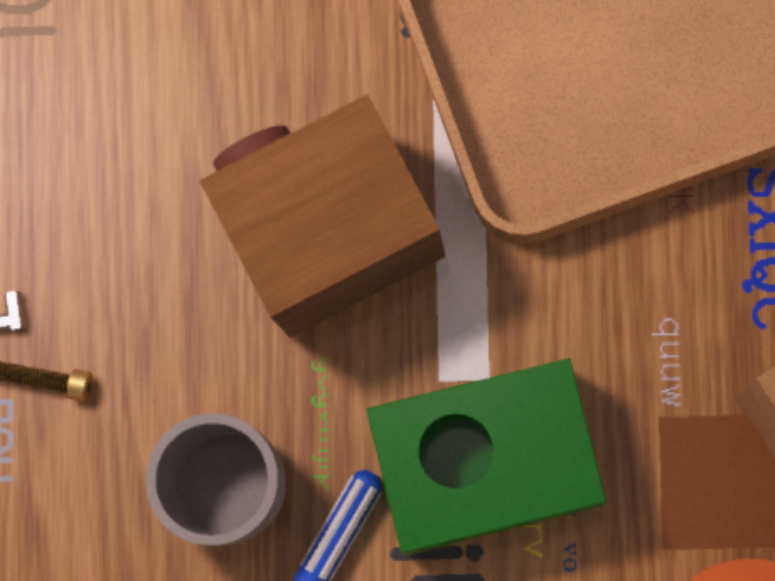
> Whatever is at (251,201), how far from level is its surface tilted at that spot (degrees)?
0°
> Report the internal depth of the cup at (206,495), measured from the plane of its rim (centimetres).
4.2 cm
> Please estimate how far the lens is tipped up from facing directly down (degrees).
9°
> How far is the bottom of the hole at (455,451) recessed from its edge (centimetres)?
2.7 cm
